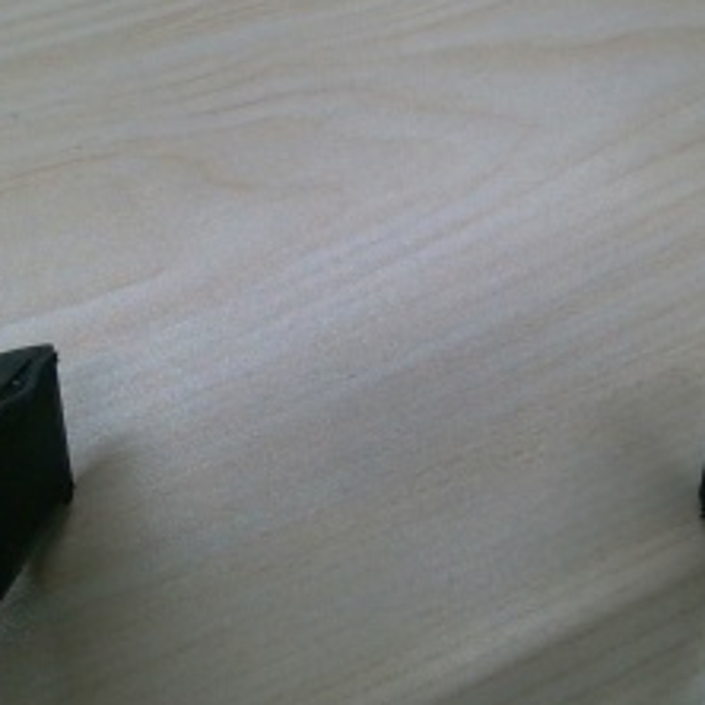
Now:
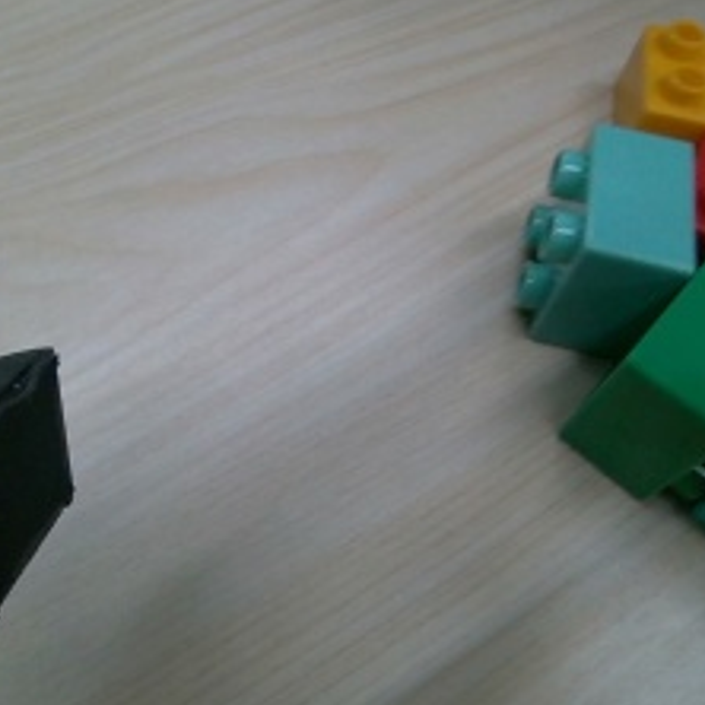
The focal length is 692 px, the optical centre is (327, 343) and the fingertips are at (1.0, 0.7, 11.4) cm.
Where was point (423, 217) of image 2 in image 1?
out of view
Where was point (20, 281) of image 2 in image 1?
[358, 133]
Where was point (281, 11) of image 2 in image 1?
out of view
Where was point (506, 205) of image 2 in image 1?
out of view
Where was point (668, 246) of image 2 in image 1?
out of view
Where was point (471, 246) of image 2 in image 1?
out of view
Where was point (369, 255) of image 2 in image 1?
out of view
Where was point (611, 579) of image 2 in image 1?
out of view
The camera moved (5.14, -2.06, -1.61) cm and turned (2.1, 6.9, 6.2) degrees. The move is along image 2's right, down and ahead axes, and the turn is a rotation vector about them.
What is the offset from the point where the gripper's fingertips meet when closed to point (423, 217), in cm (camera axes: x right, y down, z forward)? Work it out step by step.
Same point in image 1: out of view, so can't triangulate
Depth by eye ≈ 15.9 cm
Right of the camera = (x − centre x) × depth / focal length = (423 − 327) × 15.9 / 692 = 2.2 cm
Down from the camera = (y − centre y) × depth / focal length = (217 − 343) × 15.9 / 692 = -2.9 cm
From the fingertips = (right, down, depth) − fingertips = (2.2, -2.9, 15.9) − (1.0, 0.7, 11.4) = (1.2, -3.6, 4.5) cm
Between the fingers? no
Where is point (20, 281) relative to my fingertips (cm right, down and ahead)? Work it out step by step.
Same point in image 1: (358, 133)
Lens distortion: small
Without the rotation = (358, 133) rotated by (-2.1, -6.9, -6.2) degrees = (253, 162)
Parallax in x = 253 − 20 = 233 px
Pixels from centre = 253 − 327 = -74 px
Depth = (focal length × move right − pixels from centre × move ahead) / parallax = (692 × 5.14 − (-74) × (-1.61)) / 233 = (3556.88 − 119.14) / 233 = 3437.74 / 233 = 14.8 cm
Right of the camera = (x − centre x) × depth / focal length = (20 − 327) × 14.8 / 692 = -6.6 cm
Down from the camera = (y − centre y) × depth / focal length = (281 − 343) × 14.8 / 692 = -1.3 cm
From the fingertips = (right, down, depth) − fingertips = (-6.6, -1.3, 14.8) − (1.0, 0.7, 11.4) = (-7.6, -2.0, 3.4) cm
Between the fingers? no
